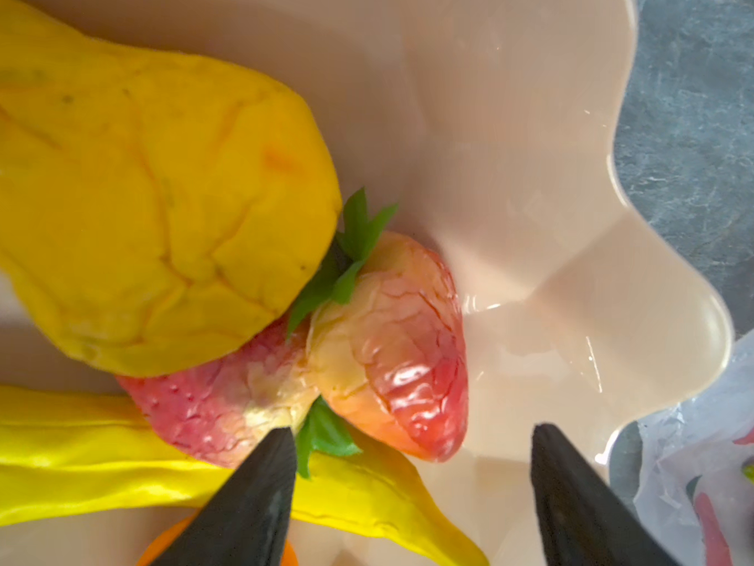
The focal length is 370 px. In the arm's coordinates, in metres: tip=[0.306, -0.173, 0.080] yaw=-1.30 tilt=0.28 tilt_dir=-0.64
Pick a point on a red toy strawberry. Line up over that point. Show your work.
Red toy strawberry: pixel (397, 348)
Going straight down, the gripper lands at: (399, 440)
Gap right in the picture ≈ -0.001 m
Gap up in the picture ≈ 0.024 m
Picture right, in the arm's axes = (cos(yaw), sin(yaw)) = (cos(-1.30), sin(-1.30)) = (0.267, -0.964)
Picture up, in the arm's axes = (-sin(yaw), cos(yaw)) = (0.964, 0.267)
Move = gap right × picture right + gap up × picture up = -0.001 × (0.267, -0.964) + 0.024 × (0.964, 0.267) = (0.023, 0.007) m
New position = tip + move = (0.306, -0.173) + (0.023, 0.007) = (0.329, -0.166) m
Distance to move = √(0.023² + 0.007²) = 0.024 m
Lined up already (within 0.02 m)? 0.024 ≥ 0.02, so no
